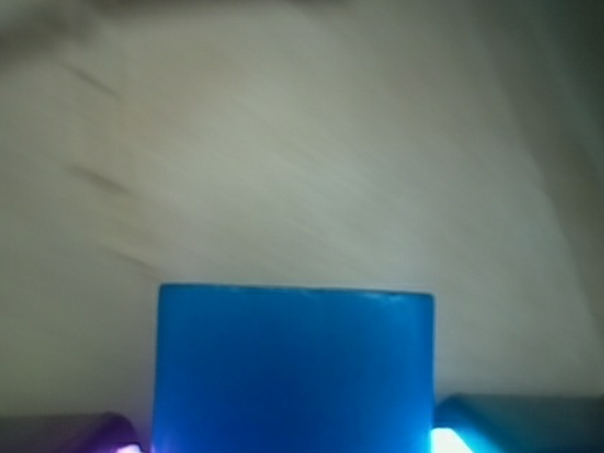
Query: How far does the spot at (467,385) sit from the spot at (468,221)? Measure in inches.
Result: 1.1 in
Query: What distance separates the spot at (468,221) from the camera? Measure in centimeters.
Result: 8.1 cm
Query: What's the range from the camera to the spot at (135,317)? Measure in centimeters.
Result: 7.6 cm
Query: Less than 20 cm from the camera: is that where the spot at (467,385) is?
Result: yes
